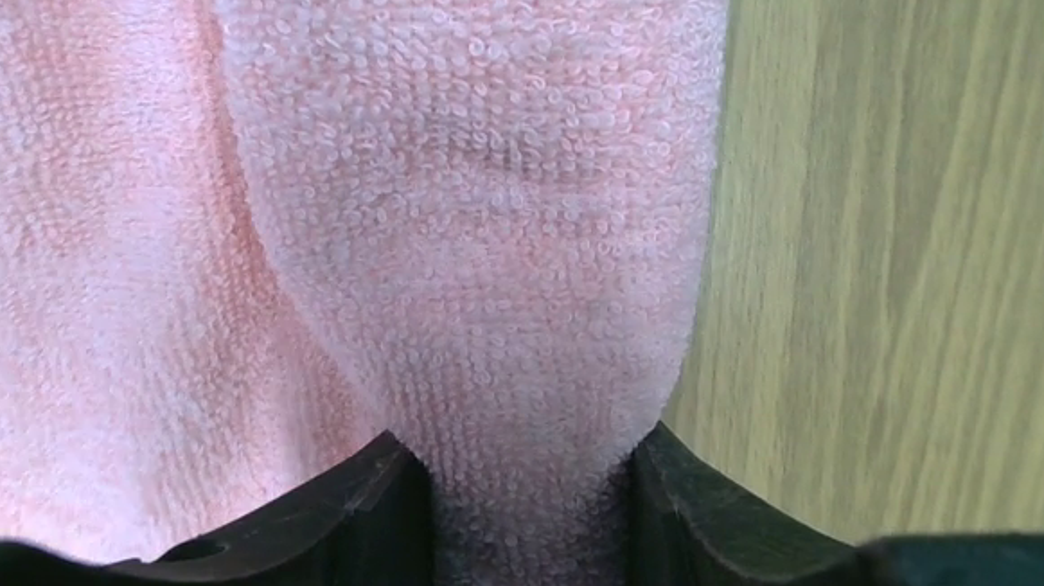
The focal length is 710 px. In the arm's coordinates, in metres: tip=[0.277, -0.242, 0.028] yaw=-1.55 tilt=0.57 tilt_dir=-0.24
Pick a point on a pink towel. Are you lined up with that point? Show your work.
Pink towel: pixel (344, 169)
Where the gripper would land: (530, 413)
Error right in the picture ≈ -0.030 m
Error up in the picture ≈ 0.054 m
Picture right, in the arm's axes = (cos(yaw), sin(yaw)) = (cos(-1.55), sin(-1.55)) = (0.021, -1.000)
Picture up, in the arm's axes = (-sin(yaw), cos(yaw)) = (1.000, 0.021)
Move = error right × picture right + error up × picture up = -0.030 × (0.021, -1.000) + 0.054 × (1.000, 0.021) = (0.053, 0.031) m
Goal = tip + move = (0.277, -0.242) + (0.053, 0.031) = (0.330, -0.211) m
Length of the move = √(0.053² + 0.031²) = 0.061 m
Lined up (within 0.02 m)? 0.061 ≥ 0.02, so no
